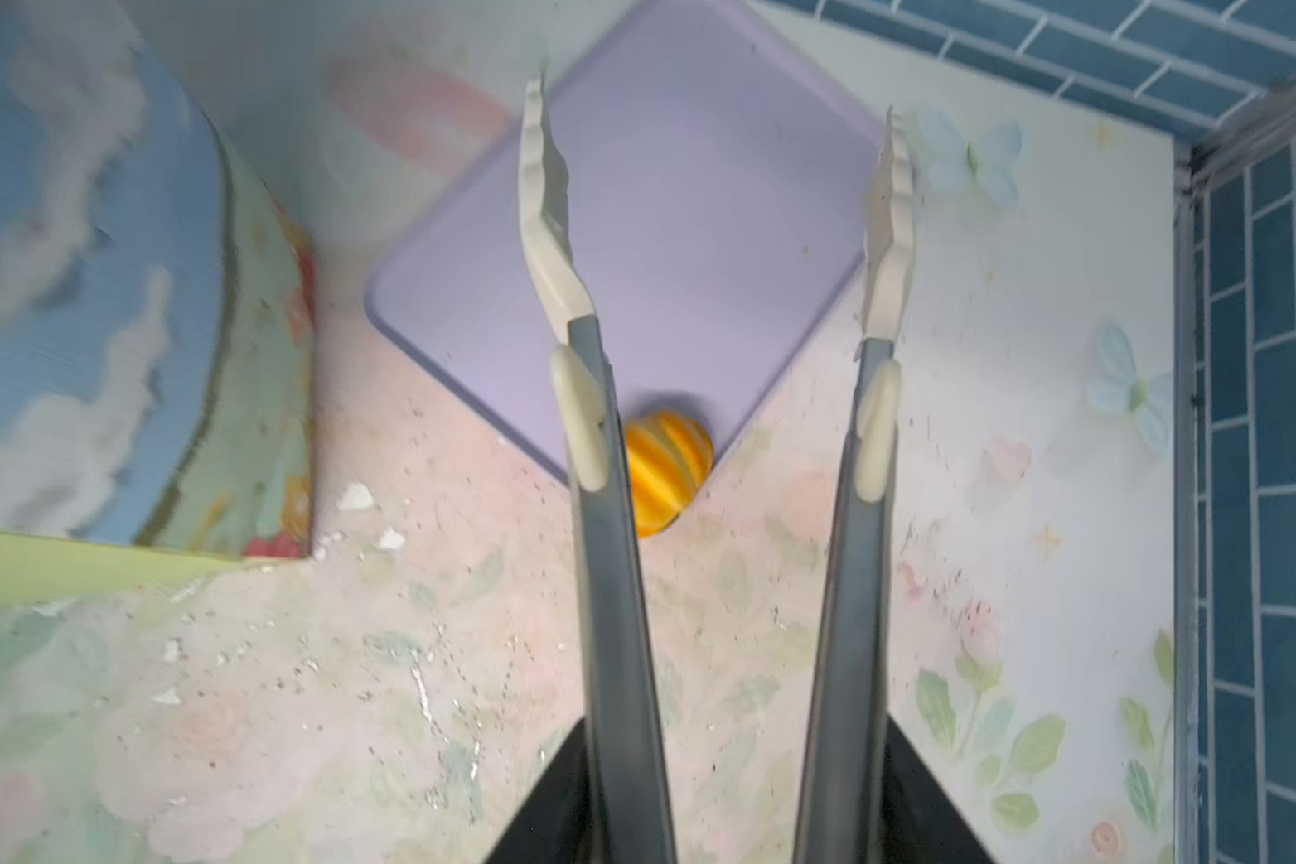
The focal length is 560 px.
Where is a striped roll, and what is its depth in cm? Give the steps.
Pixel: (665, 441)
Endpoints: (664, 410), (677, 515)
Size in the image = √((677 − 664)² + (515 − 410)²) = 106 px
True size ≈ 6.5 cm
Depth = focal length × true size / size in the image = 560 × 6.5 / 106 = 34.3 cm
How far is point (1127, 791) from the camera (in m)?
0.427
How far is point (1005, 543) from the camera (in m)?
0.444
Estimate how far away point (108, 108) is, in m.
0.197
